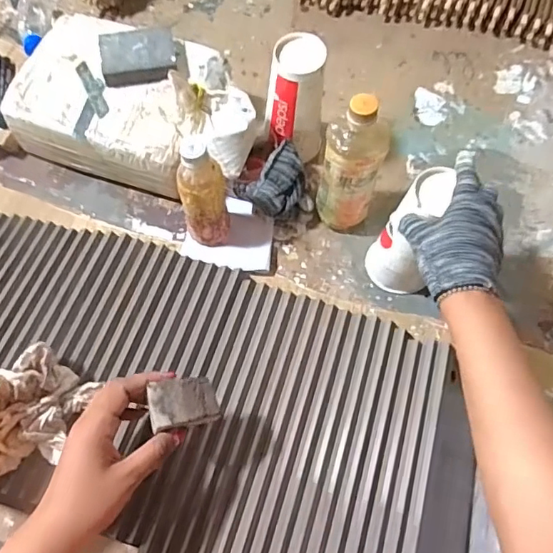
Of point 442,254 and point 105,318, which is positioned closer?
point 442,254

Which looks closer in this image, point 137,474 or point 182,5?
point 137,474

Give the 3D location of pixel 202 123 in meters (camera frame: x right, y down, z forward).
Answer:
(-0.096, -0.193, 0.656)

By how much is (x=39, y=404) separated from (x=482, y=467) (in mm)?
387

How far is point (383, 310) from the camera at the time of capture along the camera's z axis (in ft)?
2.230

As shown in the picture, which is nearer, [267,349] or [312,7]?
[267,349]

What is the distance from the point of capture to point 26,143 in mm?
720

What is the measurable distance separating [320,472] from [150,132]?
460 mm

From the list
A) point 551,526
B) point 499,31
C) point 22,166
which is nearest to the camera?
point 551,526

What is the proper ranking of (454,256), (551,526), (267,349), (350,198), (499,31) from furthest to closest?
(499,31) → (350,198) → (267,349) → (454,256) → (551,526)

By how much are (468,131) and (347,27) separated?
264mm

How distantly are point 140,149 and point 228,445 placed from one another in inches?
15.27

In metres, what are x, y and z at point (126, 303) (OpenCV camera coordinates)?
(-0.168, 0.031, 0.563)

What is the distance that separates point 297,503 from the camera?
47.9cm

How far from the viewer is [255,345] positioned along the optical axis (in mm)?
553

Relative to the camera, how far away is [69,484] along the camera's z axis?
37.6 centimetres

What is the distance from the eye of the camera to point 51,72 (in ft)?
2.279

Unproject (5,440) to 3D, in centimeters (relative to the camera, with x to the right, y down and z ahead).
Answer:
(-25.1, 15.2, 45.1)

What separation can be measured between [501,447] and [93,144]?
57.3 centimetres

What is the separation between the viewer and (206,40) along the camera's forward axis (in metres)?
0.866

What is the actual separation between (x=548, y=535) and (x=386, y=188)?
501 millimetres

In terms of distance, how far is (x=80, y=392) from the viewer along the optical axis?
489 millimetres

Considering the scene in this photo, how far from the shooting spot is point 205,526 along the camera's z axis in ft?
1.520
